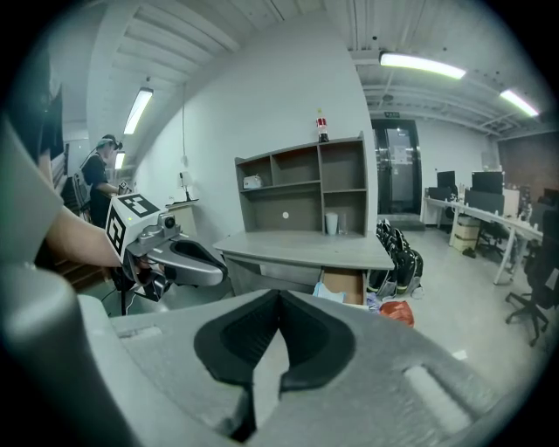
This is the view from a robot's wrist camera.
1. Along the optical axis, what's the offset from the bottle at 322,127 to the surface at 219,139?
43.0 cm
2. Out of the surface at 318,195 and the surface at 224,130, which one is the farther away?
The surface at 224,130
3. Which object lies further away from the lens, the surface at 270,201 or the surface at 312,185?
The surface at 270,201
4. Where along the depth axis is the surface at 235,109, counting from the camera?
95.9 cm
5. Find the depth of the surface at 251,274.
111.0 cm
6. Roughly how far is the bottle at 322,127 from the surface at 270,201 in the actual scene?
65.1 cm
